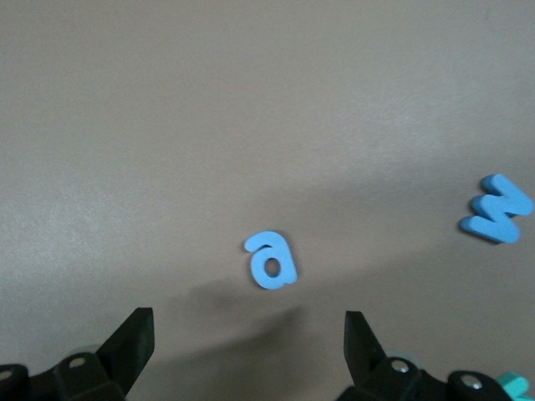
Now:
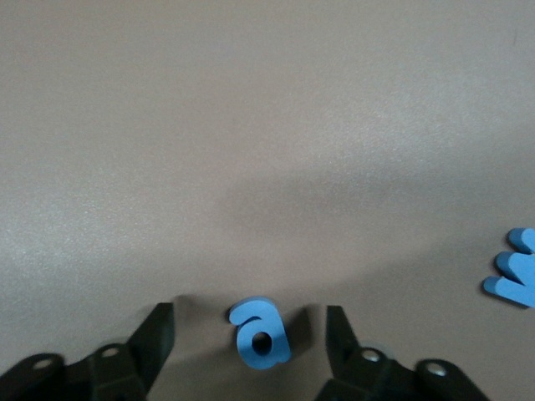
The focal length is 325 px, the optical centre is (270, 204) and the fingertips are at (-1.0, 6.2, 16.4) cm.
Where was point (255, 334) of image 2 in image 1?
[267, 261]
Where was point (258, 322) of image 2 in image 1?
[270, 250]
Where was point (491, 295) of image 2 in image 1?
[467, 232]
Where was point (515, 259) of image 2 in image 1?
[487, 200]
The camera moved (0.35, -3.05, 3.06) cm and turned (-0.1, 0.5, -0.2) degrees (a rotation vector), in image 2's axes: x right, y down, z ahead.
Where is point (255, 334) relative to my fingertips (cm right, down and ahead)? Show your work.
Same point in image 1: (267, 261)
Lens distortion: small
With the camera's turn undone = (267, 261) rotated by (0.1, -0.5, 0.2) degrees = (264, 260)
Shift in y = 260 - 334 = -74 px
Pixels from centre = 260 - 204 = 56 px
Depth = (focal length · move down - pixels from centre · move ahead) / shift = (325 · (-3.05) - 56 · 3.06) / (-74) = (-991.25 - 171.36) / (-74) = -1162.61 / (-74) = 15.7 cm
Right of the camera = (x - centre x) · depth / focal length = (255 - 270) · 15.7 / 325 = -0.7 cm
Down from the camera = (y - centre y) · depth / focal length = (334 - 204) · 15.7 / 325 = 6.3 cm
From the fingertips = (right, down, depth) - fingertips = (-0.7, 6.3, 15.7) - (-1.0, 6.2, 16.4) = (0.3, 0.1, -0.7) cm
Between the fingers? yes
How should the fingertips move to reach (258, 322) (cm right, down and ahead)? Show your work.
Same point in image 1: (270, 250)
Lens distortion: small
With the camera's turn undone = (270, 250) rotated by (0.1, -0.5, 0.2) degrees = (267, 249)
Shift in y = 249 - 322 = -73 px
Pixels from centre = 249 - 204 = 45 px
Depth = (focal length · move down - pixels from centre · move ahead) / shift = (325 · (-3.05) - 45 · 3.06) / (-73) = (-991.25 - 137.7) / (-73) = -1128.95 / (-73) = 15.5 cm
Right of the camera = (x - centre x) · depth / focal length = (258 - 270) · 15.5 / 325 = -0.6 cm
Down from the camera = (y - centre y) · depth / focal length = (322 - 204) · 15.5 / 325 = 5.6 cm
From the fingertips = (right, down, depth) - fingertips = (-0.6, 5.6, 15.5) - (-1.0, 6.2, 16.4) = (0.4, -0.6, -0.9) cm
Between the fingers? yes
